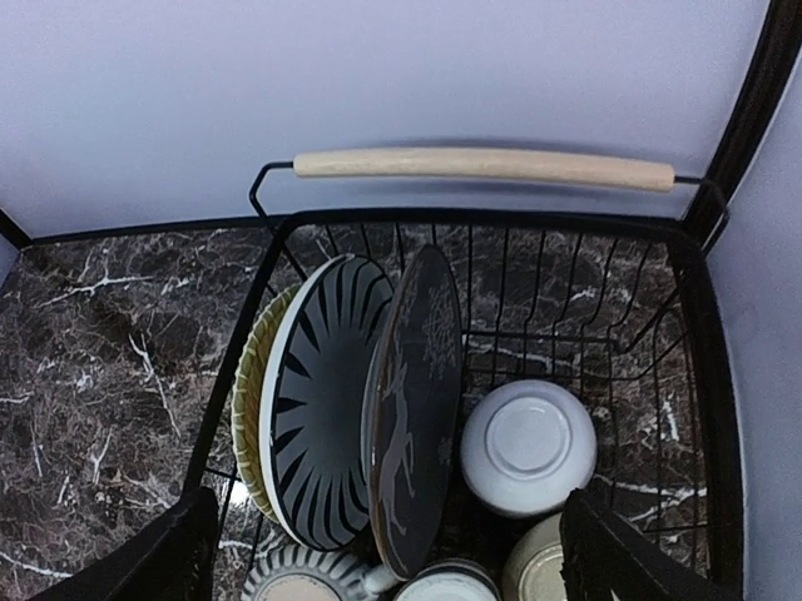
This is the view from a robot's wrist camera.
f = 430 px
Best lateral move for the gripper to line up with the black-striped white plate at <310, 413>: left.
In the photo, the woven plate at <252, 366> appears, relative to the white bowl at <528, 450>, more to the left.
